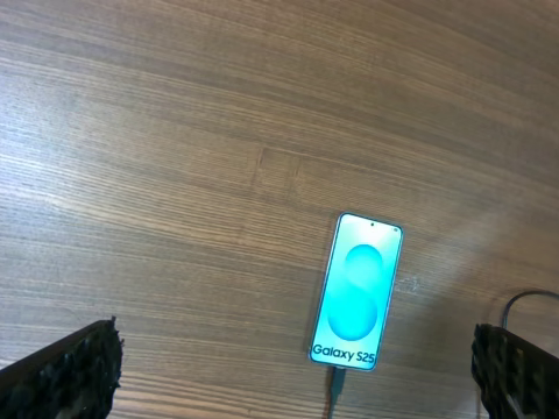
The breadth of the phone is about 6.9 cm.
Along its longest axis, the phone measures 14.6 cm.
